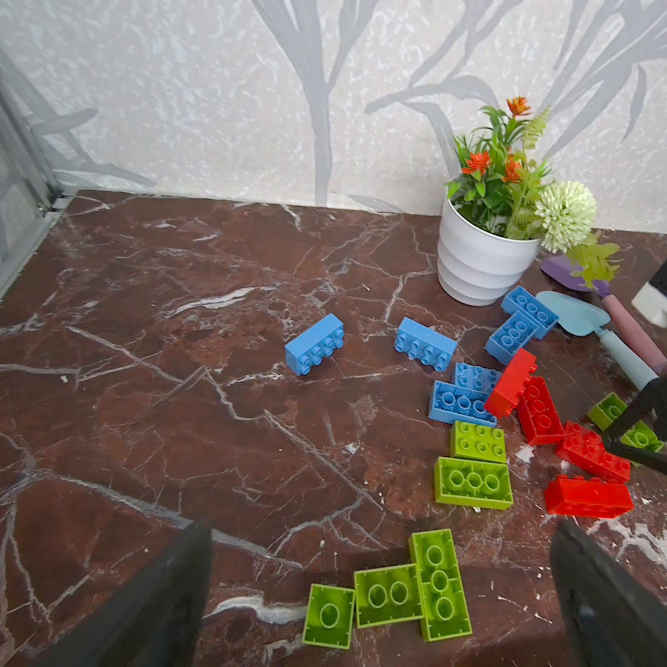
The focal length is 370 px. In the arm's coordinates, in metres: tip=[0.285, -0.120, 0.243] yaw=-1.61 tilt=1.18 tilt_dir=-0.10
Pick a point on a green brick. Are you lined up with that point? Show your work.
Green brick: at (446, 621)
Spot straight below the gripper: (329, 629)
Error right in the picture ≈ 0.085 m
Error up in the picture ≈ 0.005 m
Picture right, in the arm's axes = (cos(yaw), sin(yaw)) = (cos(-1.61), sin(-1.61)) = (-0.039, -0.999)
Picture up, in the arm's axes = (-sin(yaw), cos(yaw)) = (0.999, -0.039)
Move = error right × picture right + error up × picture up = 0.085 × (-0.039, -0.999) + 0.005 × (0.999, -0.039) = (0.002, -0.085) m
Target = tip + move = (0.285, -0.120) + (0.002, -0.085) = (0.287, -0.205) m
Distance to move = √(0.002² + (-0.085)²) = 0.085 m
Lined up (within 0.02 m)? 0.085 ≥ 0.02, so no
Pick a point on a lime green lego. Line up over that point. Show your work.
Lime green lego: at (476, 441)
Spot straight below the gripper: (329, 629)
Error right in the picture ≈ 0.128 m
Error up in the picture ≈ 0.134 m
Picture right, in the arm's axes = (cos(yaw), sin(yaw)) = (cos(-1.61), sin(-1.61)) = (-0.039, -0.999)
Picture up, in the arm's axes = (-sin(yaw), cos(yaw)) = (0.999, -0.039)
Move = error right × picture right + error up × picture up = 0.128 × (-0.039, -0.999) + 0.134 × (0.999, -0.039) = (0.129, -0.133) m
Target = tip + move = (0.285, -0.120) + (0.129, -0.133) = (0.414, -0.253) m
Distance to move = √(0.129² + (-0.133)²) = 0.185 m
Lined up before moving (within 0.02 m)? 0.185 ≥ 0.02, so no
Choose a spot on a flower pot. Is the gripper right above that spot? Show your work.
Flower pot: at (483, 262)
Spot straight below the gripper: (329, 629)
Error right in the picture ≈ 0.144 m
Error up in the picture ≈ 0.302 m
Picture right, in the arm's axes = (cos(yaw), sin(yaw)) = (cos(-1.61), sin(-1.61)) = (-0.039, -0.999)
Picture up, in the arm's axes = (-sin(yaw), cos(yaw)) = (0.999, -0.039)
Move = error right × picture right + error up × picture up = 0.144 × (-0.039, -0.999) + 0.302 × (0.999, -0.039) = (0.296, -0.156) m
Target = tip + move = (0.285, -0.120) + (0.296, -0.156) = (0.581, -0.276) m
Distance to move = √(0.296² + (-0.156)²) = 0.335 m
Lined up (within 0.02 m)? 0.335 ≥ 0.02, so no
